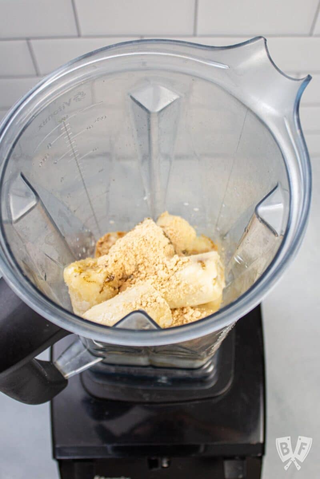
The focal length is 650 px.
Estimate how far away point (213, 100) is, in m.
0.565
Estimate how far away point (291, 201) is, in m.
0.490
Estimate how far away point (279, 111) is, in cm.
51.2
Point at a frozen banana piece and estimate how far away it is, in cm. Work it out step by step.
Location: (131, 304)
Endpoints: (84, 313), (167, 303)
Apparent span = √((167 - 84)² + (313 - 303)²) = 84 px
Actual span ≈ 6.5 cm
Distance from the camera = focal length · actual span / apparent span = 650 · 6.5 / 84 = 50.3 cm
